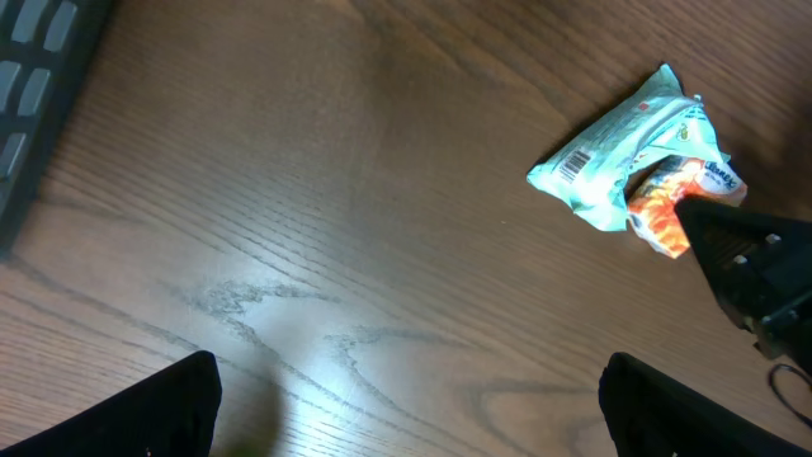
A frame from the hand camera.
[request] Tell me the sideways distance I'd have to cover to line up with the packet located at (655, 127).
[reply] Around 158 millimeters right.
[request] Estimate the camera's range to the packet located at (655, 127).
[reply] Close to 262 millimeters.
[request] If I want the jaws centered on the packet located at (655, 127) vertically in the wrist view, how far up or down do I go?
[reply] 15 millimeters up in the tool frame.
